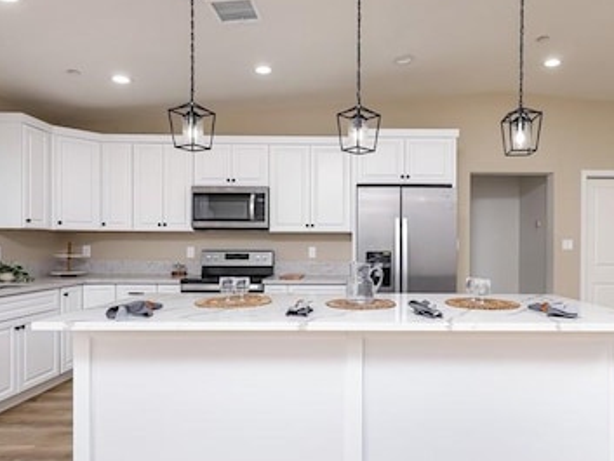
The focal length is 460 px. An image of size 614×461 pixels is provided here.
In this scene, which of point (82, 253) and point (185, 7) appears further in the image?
point (82, 253)

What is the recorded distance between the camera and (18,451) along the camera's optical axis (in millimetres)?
2910

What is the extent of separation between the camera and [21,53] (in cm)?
355

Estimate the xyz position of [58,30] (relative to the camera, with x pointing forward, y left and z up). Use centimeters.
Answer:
(322, 160, 131)

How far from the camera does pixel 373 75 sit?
4.08m

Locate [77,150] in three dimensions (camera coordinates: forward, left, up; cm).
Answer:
(462, 214, 76)

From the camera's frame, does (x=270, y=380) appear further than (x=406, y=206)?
No

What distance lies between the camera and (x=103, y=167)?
4.72m

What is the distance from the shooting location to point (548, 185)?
185 inches

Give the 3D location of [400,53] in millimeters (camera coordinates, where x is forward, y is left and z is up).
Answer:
(3615, -777, 1422)

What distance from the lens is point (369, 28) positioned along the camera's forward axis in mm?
3190

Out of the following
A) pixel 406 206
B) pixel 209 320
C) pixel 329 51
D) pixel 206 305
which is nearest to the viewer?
pixel 209 320

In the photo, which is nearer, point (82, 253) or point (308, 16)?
point (308, 16)

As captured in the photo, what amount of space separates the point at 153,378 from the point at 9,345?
185 cm

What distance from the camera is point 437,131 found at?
4.26 m

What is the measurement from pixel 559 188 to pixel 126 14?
4.21m

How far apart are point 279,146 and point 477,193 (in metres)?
2.66

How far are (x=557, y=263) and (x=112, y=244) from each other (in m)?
4.74

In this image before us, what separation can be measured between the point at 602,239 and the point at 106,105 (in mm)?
5349

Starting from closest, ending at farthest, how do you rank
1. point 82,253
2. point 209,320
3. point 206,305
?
point 209,320
point 206,305
point 82,253

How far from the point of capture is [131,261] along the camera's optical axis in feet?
16.6

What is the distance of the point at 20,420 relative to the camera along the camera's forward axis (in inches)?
134

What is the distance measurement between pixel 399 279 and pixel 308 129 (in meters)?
1.87
